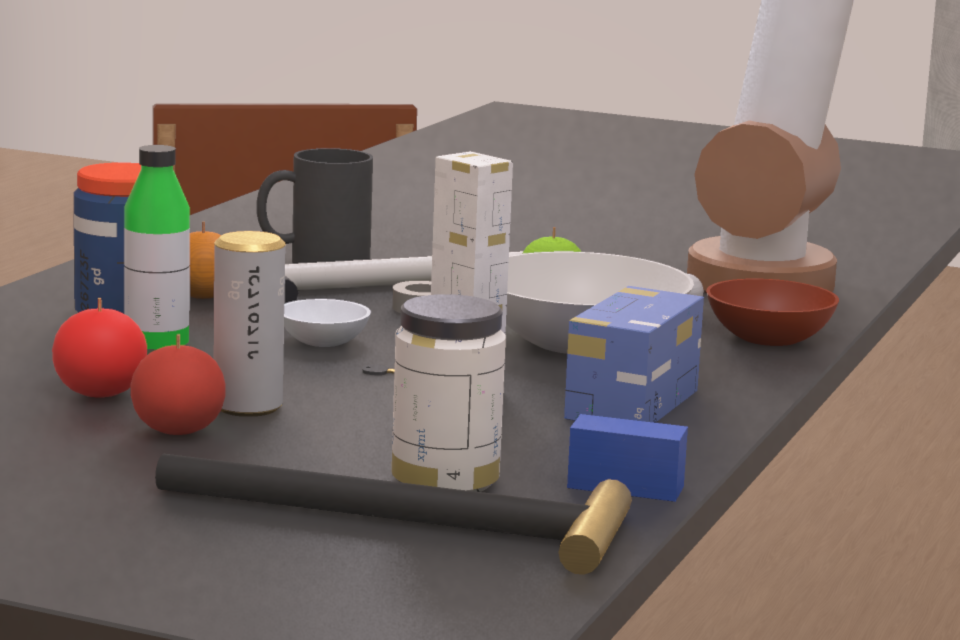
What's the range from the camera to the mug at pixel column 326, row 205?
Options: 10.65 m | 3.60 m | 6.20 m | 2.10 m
2.10 m

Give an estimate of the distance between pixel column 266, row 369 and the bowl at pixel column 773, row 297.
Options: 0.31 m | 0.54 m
0.54 m

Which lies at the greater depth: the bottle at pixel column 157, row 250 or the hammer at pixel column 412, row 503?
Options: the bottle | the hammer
the bottle

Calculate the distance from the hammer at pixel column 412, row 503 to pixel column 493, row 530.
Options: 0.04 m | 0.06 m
0.06 m

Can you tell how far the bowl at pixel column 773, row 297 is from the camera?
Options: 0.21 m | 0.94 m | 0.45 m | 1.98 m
1.98 m

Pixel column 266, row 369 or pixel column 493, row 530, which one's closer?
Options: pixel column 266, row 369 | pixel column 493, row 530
pixel column 493, row 530

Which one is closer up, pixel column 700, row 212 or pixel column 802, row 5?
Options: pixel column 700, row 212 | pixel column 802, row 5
pixel column 802, row 5

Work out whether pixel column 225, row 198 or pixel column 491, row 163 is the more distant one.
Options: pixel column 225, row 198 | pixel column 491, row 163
pixel column 225, row 198

